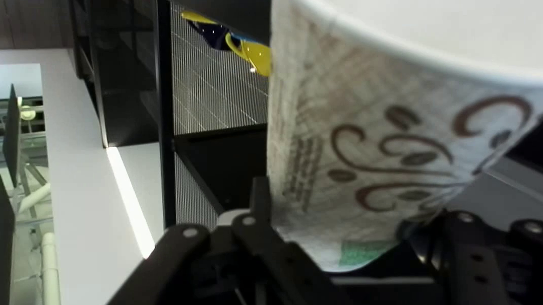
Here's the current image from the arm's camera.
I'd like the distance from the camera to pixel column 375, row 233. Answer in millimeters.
124 millimeters.
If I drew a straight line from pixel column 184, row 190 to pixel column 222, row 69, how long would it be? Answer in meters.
Looks like 0.457 meters.
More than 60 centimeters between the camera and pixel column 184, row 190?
Yes.
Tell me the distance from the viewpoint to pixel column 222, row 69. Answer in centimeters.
112.3 centimeters.
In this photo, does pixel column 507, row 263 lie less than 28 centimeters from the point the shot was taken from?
Yes.
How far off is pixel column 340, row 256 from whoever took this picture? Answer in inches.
Approximately 5.6 inches.
